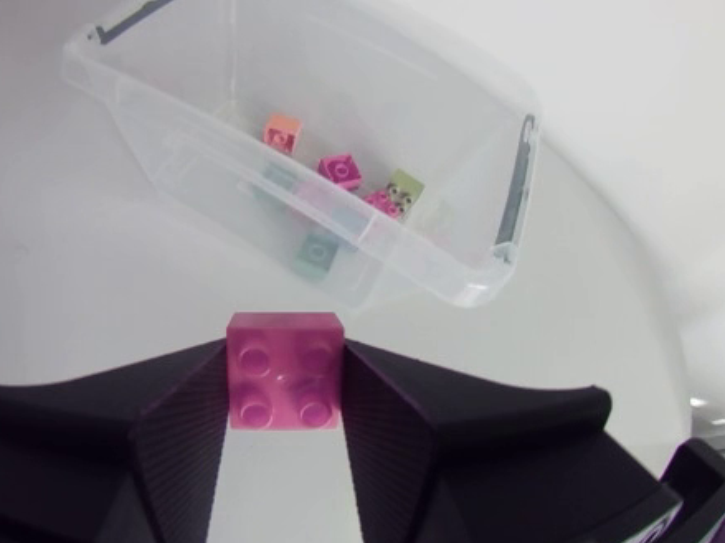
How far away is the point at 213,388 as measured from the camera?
0.081m

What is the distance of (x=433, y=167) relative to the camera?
34.1 centimetres

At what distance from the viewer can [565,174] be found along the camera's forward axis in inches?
19.54

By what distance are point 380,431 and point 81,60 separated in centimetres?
22.7

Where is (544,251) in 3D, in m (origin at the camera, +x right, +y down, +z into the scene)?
(0.225, -0.021, 0.424)

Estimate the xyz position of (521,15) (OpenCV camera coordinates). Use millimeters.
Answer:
(228, -324, 380)

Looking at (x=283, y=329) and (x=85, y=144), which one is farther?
(x=85, y=144)

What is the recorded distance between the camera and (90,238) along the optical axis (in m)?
0.271

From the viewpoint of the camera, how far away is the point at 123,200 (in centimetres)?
29.3

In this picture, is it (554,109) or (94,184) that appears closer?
(94,184)

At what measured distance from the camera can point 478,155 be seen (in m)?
0.296

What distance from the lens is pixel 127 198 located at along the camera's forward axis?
0.967 feet

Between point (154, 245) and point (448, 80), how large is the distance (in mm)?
282

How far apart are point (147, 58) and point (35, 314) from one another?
0.788 feet

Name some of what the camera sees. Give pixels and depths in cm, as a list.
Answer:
- container [502, 202]: 21.3 cm

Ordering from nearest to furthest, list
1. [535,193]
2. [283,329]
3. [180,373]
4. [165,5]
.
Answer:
[180,373]
[283,329]
[165,5]
[535,193]

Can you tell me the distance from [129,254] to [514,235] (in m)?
0.295

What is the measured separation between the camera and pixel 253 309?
300 millimetres
